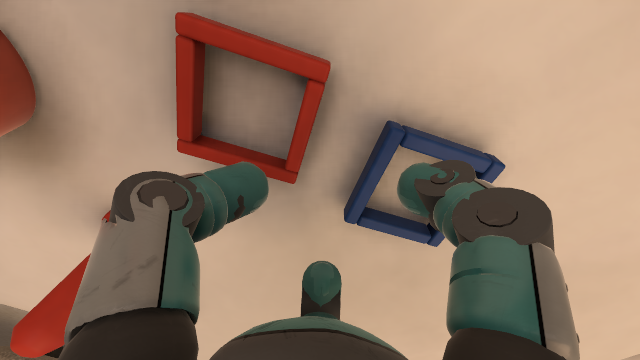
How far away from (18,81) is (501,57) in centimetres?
26.3

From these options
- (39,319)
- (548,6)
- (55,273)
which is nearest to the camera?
(548,6)

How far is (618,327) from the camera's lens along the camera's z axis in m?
0.26

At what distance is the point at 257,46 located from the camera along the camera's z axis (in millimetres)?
113

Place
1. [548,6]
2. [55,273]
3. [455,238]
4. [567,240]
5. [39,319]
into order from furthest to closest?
1. [55,273]
2. [567,240]
3. [39,319]
4. [548,6]
5. [455,238]

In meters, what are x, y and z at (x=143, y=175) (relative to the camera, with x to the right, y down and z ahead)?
(-0.053, -0.001, 0.074)

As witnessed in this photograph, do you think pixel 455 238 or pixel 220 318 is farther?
pixel 220 318

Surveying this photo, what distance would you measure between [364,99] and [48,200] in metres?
0.26

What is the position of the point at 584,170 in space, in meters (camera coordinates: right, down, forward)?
(0.173, -0.006, 0.162)

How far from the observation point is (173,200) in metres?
0.07

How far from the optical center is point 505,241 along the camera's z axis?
62mm

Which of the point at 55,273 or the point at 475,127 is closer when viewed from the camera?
the point at 475,127

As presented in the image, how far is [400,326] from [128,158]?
30.5cm

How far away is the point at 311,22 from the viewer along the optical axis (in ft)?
0.41

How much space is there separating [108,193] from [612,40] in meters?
0.33

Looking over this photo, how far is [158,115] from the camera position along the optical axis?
15.5 cm

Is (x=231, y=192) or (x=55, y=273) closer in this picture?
(x=231, y=192)

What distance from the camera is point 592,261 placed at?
8.15 inches

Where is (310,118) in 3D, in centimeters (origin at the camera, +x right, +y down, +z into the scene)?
(-0.5, -3.2, 13.0)

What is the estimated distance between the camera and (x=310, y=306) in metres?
0.13

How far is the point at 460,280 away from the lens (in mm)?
62

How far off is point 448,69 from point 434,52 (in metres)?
0.01

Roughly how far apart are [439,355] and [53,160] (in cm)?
43.4
